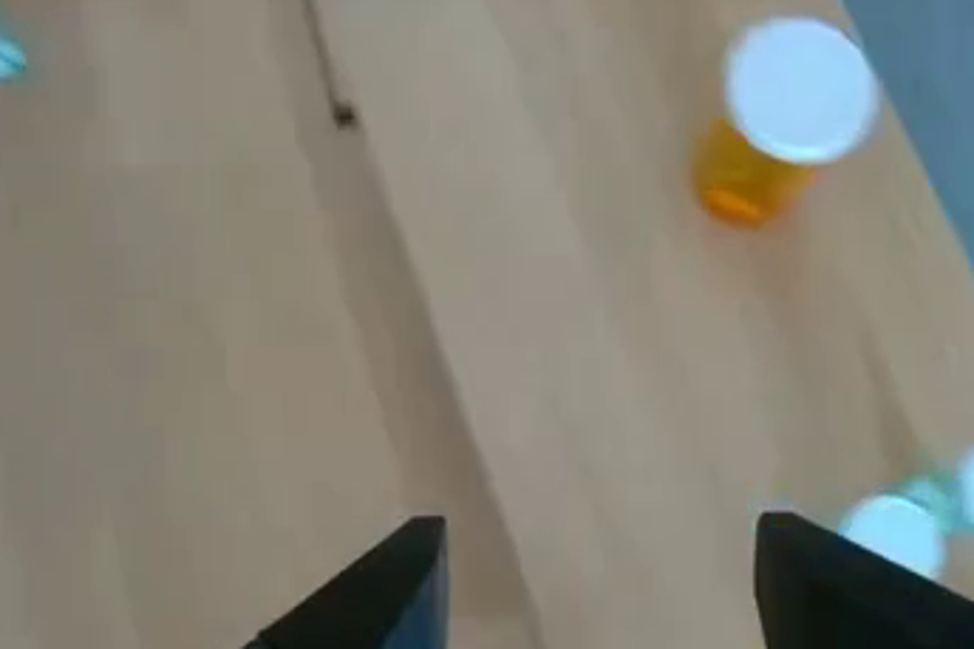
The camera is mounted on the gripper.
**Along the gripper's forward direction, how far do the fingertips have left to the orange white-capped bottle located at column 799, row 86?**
Around 7.6 inches

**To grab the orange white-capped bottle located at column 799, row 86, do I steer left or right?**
Right

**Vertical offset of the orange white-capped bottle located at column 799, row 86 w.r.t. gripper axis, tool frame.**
Up by 1.8 inches

